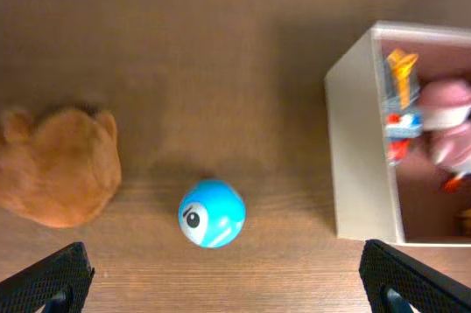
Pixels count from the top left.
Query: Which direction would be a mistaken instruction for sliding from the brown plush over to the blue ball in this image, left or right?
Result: Left
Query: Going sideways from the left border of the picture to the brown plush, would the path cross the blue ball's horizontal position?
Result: No
